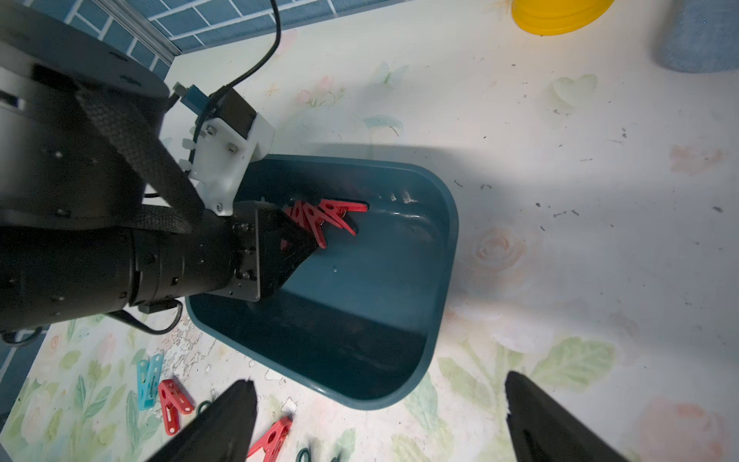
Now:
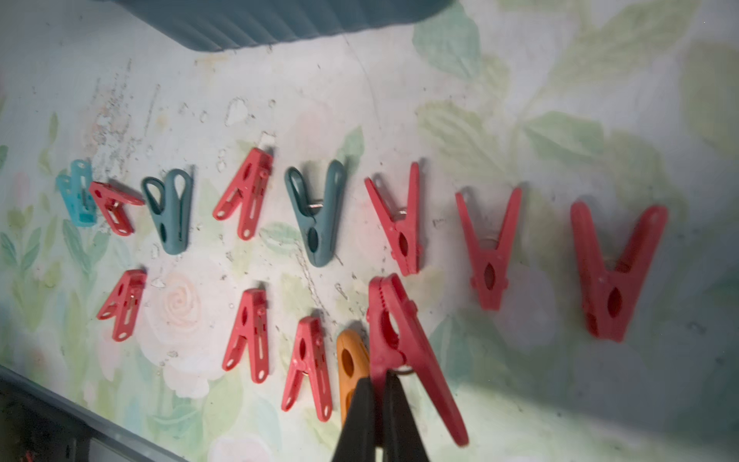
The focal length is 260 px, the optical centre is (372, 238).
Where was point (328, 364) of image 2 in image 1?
out of view
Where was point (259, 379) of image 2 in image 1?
out of view
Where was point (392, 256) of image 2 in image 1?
out of view
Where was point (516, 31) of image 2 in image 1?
[460, 411]
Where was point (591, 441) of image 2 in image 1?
out of view
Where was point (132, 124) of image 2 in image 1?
[201, 341]
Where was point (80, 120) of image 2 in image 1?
[166, 317]
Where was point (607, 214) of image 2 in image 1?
out of view
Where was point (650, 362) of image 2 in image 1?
out of view
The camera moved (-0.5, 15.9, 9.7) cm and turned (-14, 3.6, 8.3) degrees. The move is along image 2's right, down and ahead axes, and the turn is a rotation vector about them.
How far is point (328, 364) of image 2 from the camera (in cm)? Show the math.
Match in image 1: out of view, so can't triangulate
Depth by eye ≈ 16.1 cm
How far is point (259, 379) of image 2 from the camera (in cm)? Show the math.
Match in image 1: out of view, so can't triangulate
Depth by eye ≈ 16.8 cm
